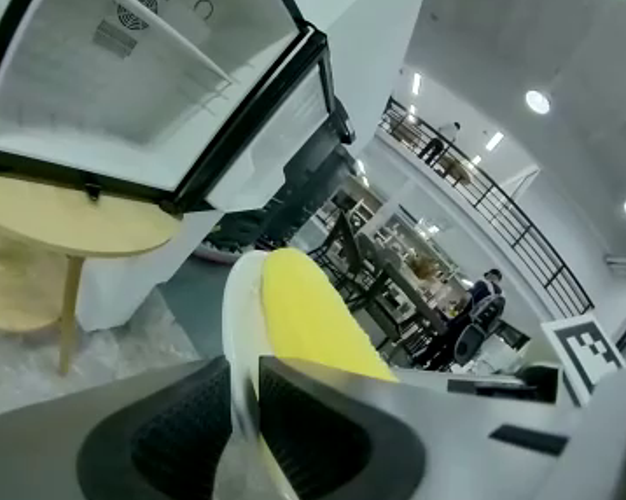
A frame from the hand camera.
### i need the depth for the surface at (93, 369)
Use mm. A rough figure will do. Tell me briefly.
705 millimeters or so.

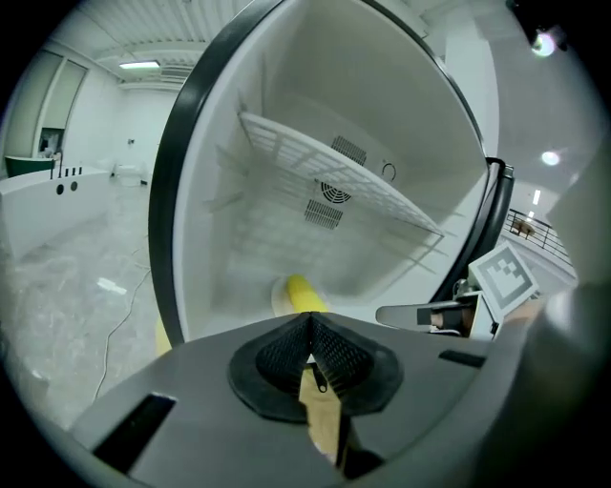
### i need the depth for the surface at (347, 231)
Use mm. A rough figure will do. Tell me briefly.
357 millimeters or so.

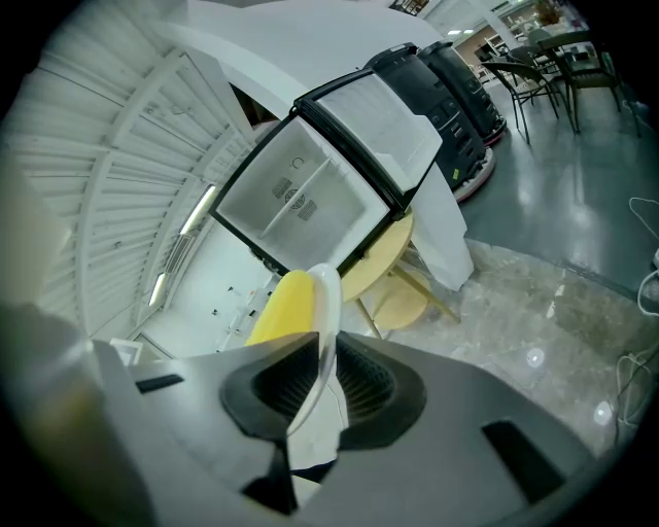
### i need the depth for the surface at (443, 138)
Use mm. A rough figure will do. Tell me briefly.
640 millimeters or so.

